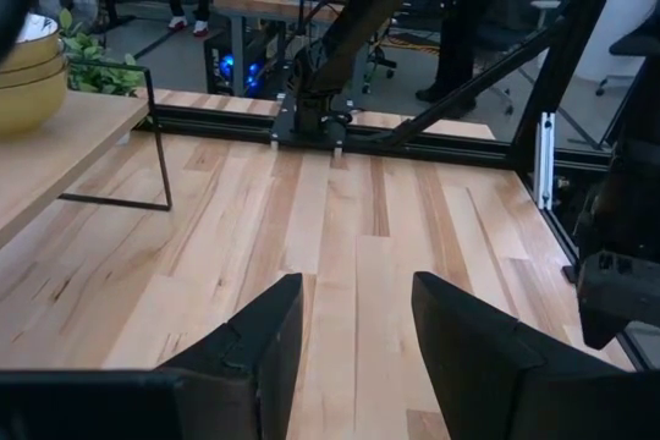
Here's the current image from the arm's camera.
**In the end effector's frame, what is the left/right and up/down move toward the bowl at (6, 110)? [cm] Digits only. Positive means right and down.**
(-25.7, -3.4)

